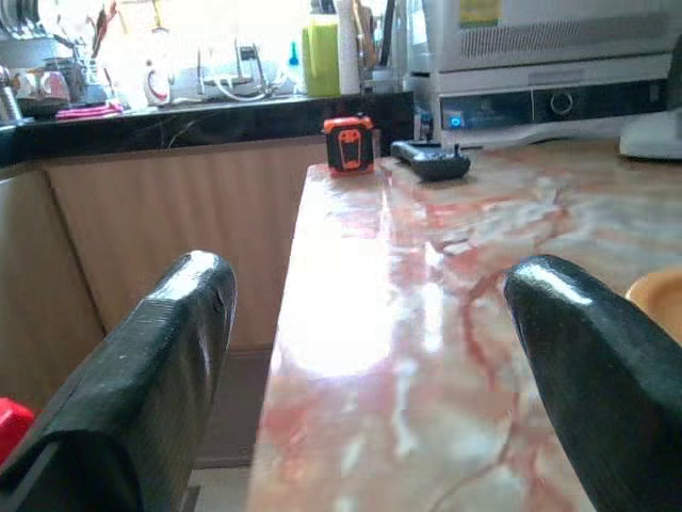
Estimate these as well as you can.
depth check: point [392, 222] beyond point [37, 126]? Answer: No
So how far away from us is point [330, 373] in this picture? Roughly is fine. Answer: 245 mm
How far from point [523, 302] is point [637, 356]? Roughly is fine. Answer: 32 mm
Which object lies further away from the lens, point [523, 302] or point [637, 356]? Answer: Point [523, 302]
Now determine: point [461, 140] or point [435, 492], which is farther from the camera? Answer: Point [461, 140]
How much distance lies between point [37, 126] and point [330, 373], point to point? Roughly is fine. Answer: 1135 mm
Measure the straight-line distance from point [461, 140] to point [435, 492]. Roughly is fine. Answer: 830 mm
